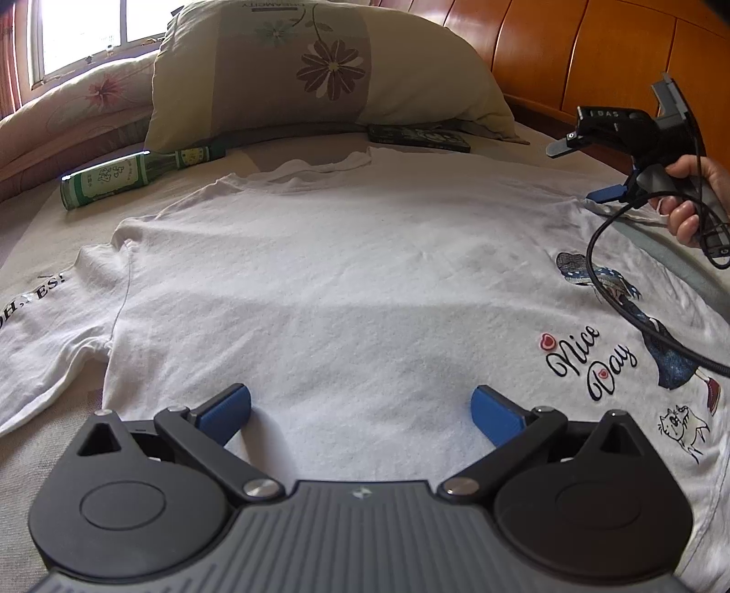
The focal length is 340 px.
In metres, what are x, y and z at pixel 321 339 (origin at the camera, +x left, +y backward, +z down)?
(0.020, -0.174, 0.016)

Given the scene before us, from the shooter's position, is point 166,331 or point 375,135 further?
point 375,135

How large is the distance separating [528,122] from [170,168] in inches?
33.92

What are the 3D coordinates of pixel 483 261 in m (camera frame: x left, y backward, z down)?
(-0.088, -0.231, -0.033)

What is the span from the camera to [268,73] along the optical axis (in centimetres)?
39.3

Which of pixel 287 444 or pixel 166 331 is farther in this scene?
pixel 166 331

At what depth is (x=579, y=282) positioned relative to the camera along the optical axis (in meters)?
0.224

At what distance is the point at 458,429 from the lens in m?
0.137

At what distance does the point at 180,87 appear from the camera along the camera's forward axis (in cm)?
36.8

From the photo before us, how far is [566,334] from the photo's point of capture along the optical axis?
182mm

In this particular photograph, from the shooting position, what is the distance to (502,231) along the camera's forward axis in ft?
0.881

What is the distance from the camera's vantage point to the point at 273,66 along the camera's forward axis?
0.392 metres

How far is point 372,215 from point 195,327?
168 millimetres

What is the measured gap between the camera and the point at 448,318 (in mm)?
186

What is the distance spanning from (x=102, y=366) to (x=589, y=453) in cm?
22.1

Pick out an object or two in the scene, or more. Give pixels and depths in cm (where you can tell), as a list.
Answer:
- flowered pillow (320, 73): 41.9 cm
- green bottle (132, 176): 34.3 cm
- white T-shirt (347, 292): 20.0 cm
- black cable (630, 316)

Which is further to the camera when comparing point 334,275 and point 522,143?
point 522,143

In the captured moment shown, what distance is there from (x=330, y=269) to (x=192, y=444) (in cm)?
15.8
